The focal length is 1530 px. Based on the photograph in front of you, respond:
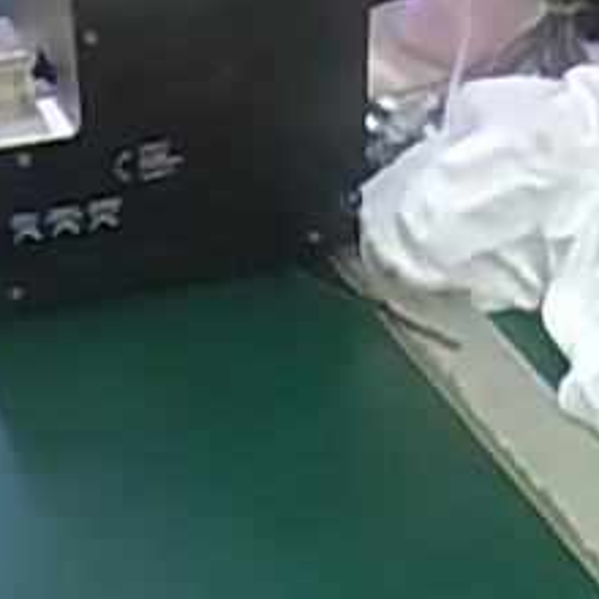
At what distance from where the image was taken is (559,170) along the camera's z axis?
2.106ft

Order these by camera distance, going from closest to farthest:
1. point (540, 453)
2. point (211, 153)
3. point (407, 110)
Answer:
point (540, 453) < point (211, 153) < point (407, 110)

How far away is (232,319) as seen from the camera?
65.1 cm

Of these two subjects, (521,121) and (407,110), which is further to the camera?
(407,110)

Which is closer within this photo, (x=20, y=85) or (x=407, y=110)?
(x=20, y=85)

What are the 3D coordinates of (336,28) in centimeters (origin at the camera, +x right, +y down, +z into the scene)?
(1.5, -11.2, 63.9)

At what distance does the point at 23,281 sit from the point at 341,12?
6.77 inches

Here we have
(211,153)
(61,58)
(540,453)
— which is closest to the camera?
(540,453)

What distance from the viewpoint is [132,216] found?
2.135 ft

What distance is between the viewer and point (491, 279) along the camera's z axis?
67.0 cm

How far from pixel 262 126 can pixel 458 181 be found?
0.089m

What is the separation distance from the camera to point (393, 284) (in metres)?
0.678

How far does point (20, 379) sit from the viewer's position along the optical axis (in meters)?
0.621

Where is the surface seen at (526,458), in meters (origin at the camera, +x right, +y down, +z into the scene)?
(0.087, 0.061, 0.584)

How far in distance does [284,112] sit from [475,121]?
0.094 meters

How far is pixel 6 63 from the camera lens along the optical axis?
64.1 centimetres

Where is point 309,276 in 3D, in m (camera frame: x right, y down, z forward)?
(0.004, -0.010, 0.676)

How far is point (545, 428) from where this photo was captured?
1.953 ft

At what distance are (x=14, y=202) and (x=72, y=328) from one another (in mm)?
56

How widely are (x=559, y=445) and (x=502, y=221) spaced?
0.112m

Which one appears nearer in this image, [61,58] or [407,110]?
[61,58]

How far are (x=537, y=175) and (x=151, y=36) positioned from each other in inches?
6.68

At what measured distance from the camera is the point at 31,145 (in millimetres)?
624
